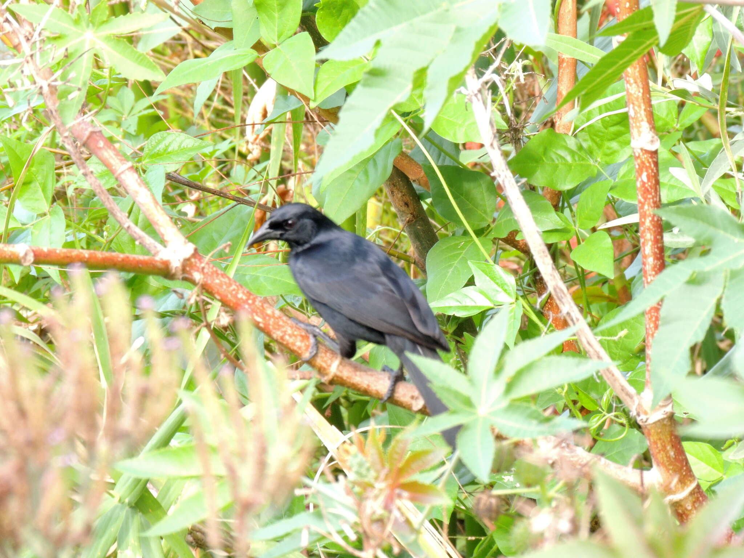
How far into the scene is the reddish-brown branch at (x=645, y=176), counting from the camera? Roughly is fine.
About 79 centimetres from the camera.

